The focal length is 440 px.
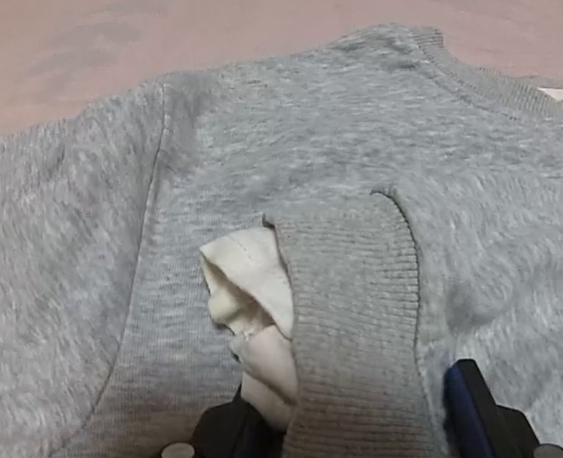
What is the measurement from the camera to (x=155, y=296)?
12.1 cm

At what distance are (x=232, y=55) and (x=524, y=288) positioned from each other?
186mm

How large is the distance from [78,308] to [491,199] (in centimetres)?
13.8

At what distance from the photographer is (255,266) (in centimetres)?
11.3

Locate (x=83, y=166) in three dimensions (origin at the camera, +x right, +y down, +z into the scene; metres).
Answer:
(-0.064, -0.020, 0.129)

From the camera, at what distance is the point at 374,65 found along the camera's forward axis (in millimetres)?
195

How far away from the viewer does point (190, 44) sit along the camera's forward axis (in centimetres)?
23.7

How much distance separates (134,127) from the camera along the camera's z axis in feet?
0.456

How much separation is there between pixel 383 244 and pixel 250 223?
44 millimetres

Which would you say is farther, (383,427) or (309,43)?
(309,43)

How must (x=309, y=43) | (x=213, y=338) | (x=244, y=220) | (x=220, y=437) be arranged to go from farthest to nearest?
1. (x=309, y=43)
2. (x=244, y=220)
3. (x=213, y=338)
4. (x=220, y=437)

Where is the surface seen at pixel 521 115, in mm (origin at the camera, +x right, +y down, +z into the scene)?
(105, -53, 171)

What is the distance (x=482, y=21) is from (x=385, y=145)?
0.633 ft

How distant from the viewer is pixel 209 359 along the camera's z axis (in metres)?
0.109

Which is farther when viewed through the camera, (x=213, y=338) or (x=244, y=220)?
(x=244, y=220)

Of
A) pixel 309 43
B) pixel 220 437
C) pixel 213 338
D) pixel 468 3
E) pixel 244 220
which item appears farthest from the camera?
pixel 468 3

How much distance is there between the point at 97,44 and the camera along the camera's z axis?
250mm

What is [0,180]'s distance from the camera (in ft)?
0.489

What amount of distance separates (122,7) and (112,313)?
27.3 cm

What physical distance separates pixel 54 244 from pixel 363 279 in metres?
0.092

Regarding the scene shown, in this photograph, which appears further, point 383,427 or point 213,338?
point 213,338

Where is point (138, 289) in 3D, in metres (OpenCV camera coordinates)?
(-0.042, 0.017, 0.122)

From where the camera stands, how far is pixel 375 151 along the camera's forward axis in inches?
6.21
